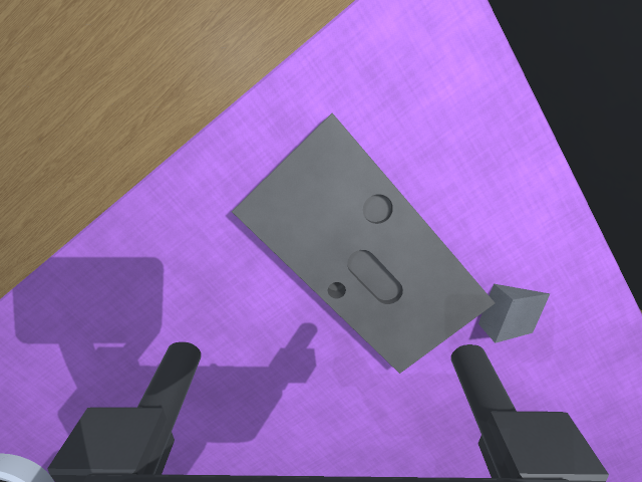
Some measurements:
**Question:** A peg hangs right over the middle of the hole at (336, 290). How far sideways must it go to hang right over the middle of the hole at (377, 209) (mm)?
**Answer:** 72 millimeters

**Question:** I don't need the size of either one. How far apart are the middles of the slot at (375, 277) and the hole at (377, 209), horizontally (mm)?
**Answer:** 55 millimeters

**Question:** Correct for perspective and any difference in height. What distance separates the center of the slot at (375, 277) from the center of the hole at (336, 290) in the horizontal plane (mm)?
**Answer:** 32 millimeters

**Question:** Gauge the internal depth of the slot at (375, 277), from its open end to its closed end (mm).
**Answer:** 7 millimeters

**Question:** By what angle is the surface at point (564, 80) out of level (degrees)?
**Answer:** 90 deg

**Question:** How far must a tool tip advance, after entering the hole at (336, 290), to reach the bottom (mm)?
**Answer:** 15 millimeters

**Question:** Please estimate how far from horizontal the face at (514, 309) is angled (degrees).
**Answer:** 28 deg

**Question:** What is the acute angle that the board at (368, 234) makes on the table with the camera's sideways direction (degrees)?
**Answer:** 47 deg

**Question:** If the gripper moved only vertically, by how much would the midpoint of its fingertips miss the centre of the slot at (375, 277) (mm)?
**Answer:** 51 millimeters

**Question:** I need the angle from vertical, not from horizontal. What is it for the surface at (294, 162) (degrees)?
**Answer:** 90 deg

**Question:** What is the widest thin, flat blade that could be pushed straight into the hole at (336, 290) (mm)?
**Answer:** 14 millimeters

